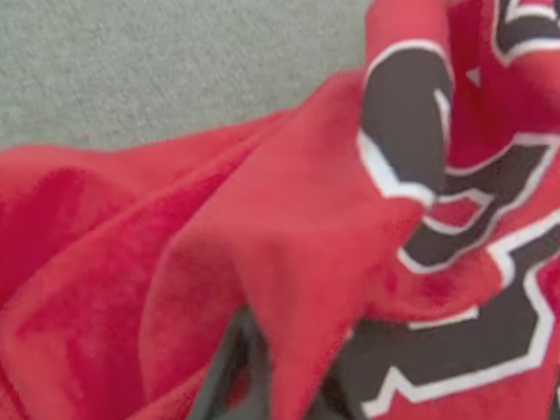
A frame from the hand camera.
Please tell me the depth of the surface at (226, 54) as seen from the camera. (in centimeters) Leave out the unit.
=> 20.6
Of the surface at (250, 132) and the surface at (110, 173), which sits deeper in the scene?
=> surface at (250, 132)
What's the distance to the surface at (67, 169) from the camera position (centimeters)? Leave out the unit.
=> 14.4
Determine the additional camera distance of the surface at (6, 87) over the surface at (137, 269). (in centimeters) Leave out the unit.
=> 4.2
What distance separates the surface at (234, 53) from the camera (centimeters)? Leave out the unit.
=> 20.8
